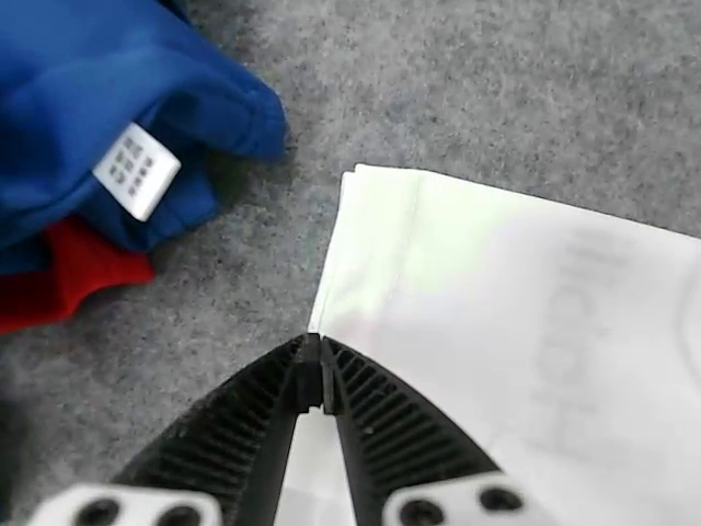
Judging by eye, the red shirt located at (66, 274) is 0.126 m from the camera.
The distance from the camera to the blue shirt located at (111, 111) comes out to 0.096 m.
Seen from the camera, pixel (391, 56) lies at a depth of 0.152 m.
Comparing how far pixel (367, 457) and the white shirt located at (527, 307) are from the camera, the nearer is pixel (367, 457).
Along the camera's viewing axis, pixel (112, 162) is 0.099 m out.
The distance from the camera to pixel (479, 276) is 0.149 m.
